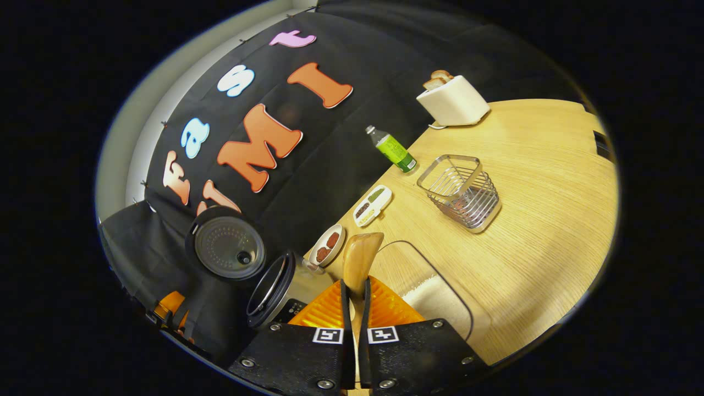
Operator: please estimate depth for the green bottle at column 393, row 149
In centimetres, please. Number only.
Robot: 49.3
Operator: please estimate depth for the wooden spoon at column 360, row 258
In centimetres, please. Number only.
Robot: 12.0
Operator: please estimate depth for the small divided dish at column 372, row 198
In centimetres, please. Number only.
Robot: 62.7
Operator: please estimate depth for the white toaster at column 454, row 100
In centimetres, please. Number only.
Robot: 34.2
Operator: please estimate depth for the surface at column 367, row 213
In centimetres, please. Number only.
Robot: 58.3
Operator: please estimate depth for the surface at column 261, row 230
In centimetres, please. Number only.
Robot: 40.4
